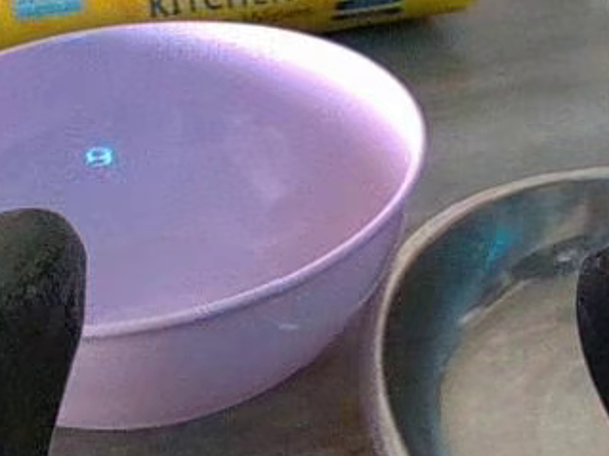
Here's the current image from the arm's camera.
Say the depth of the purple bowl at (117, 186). 22.3 centimetres or so.
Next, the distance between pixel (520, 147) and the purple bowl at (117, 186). Roughly 15.3 centimetres in a straight line.
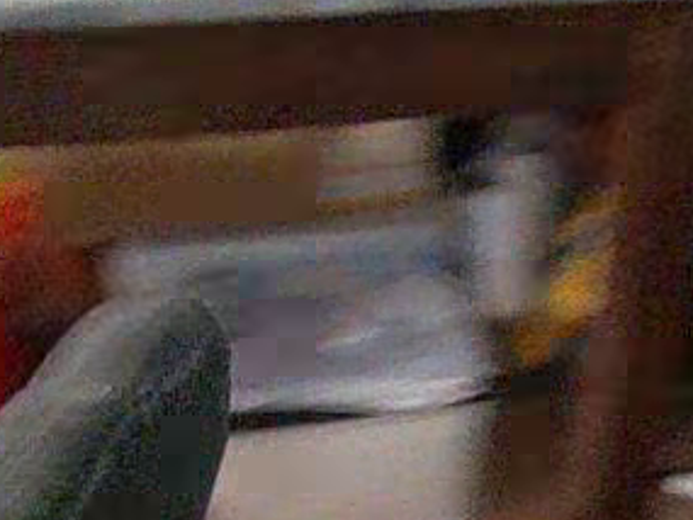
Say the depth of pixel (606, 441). 77.8 centimetres or so.
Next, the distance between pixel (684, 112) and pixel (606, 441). Roughly 29.3 centimetres in a straight line.
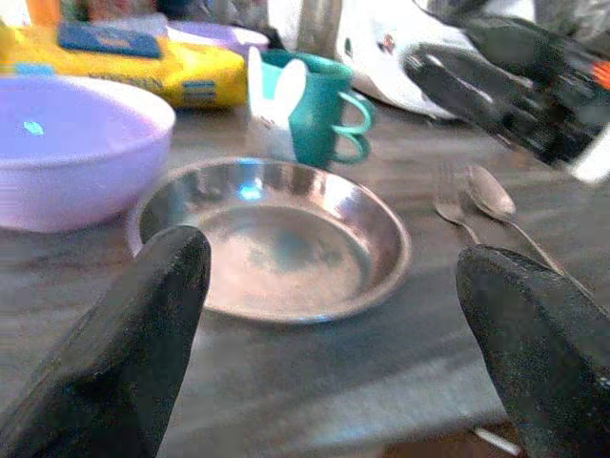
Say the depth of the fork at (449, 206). 32.6 centimetres or so.
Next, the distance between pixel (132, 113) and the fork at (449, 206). Roughly 25.4 centimetres in a straight line.
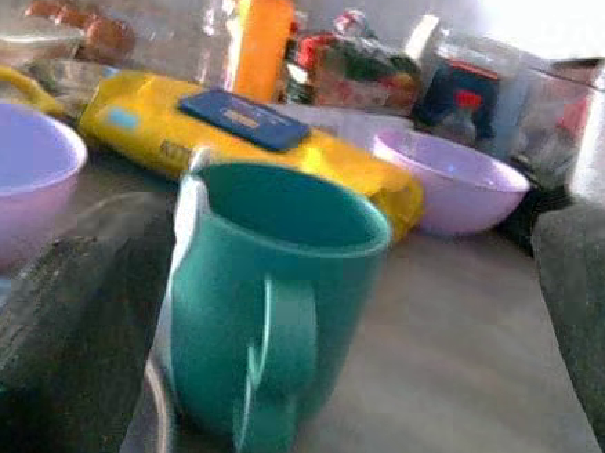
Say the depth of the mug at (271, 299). 17.5 centimetres or so.
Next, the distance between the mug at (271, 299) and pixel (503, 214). Roughly 33.9 centimetres in a straight line.
